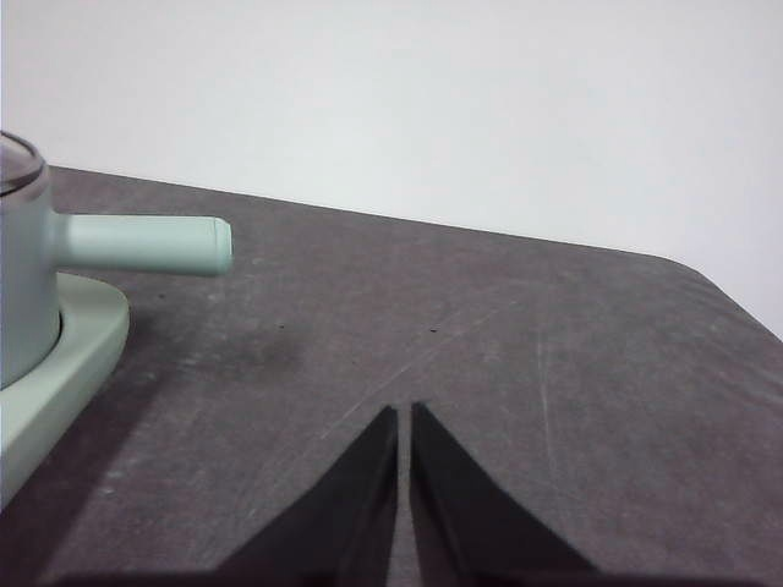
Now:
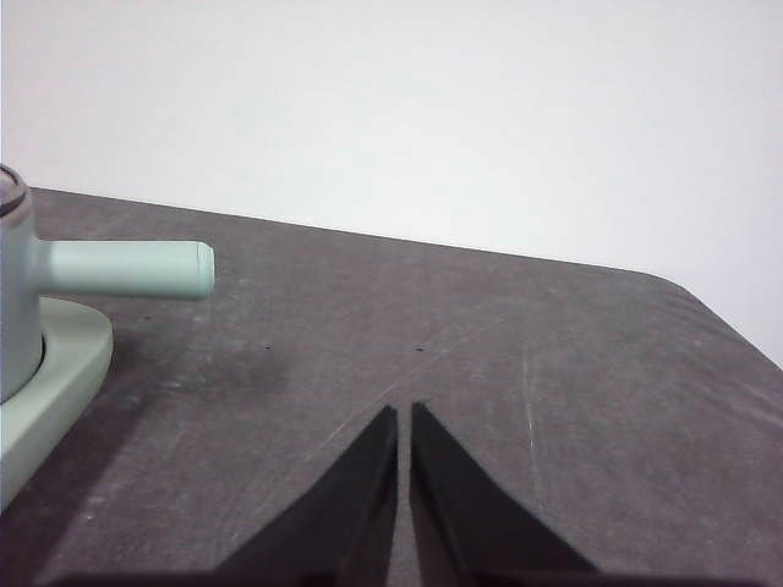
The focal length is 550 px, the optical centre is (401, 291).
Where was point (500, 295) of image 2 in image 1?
[514, 277]
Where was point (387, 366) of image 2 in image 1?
[401, 346]
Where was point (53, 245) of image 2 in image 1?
[70, 218]
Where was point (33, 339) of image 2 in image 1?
[51, 314]
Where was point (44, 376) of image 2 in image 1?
[62, 350]
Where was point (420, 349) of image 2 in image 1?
[434, 330]
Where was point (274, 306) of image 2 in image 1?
[288, 285]
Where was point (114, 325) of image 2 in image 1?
[130, 303]
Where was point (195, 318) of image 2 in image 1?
[209, 296]
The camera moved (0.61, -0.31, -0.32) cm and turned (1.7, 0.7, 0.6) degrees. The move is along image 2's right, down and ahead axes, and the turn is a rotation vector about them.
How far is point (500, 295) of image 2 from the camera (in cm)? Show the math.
Same point in image 1: (514, 277)
Lens distortion: small
Without the rotation = (514, 277) rotated by (-1.7, -0.7, -0.6) degrees = (507, 292)
Shift in x = 507 - 500 = 7 px, too small to triangulate
Estimated depth ≈ 62.3 cm
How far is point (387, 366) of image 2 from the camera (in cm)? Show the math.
Same point in image 1: (401, 346)
Lens distortion: small
Without the rotation = (401, 346) rotated by (-1.7, -0.7, -0.6) degrees = (395, 363)
Shift in x = 395 - 387 = 8 px, too small to triangulate
Estimated depth ≈ 44.7 cm
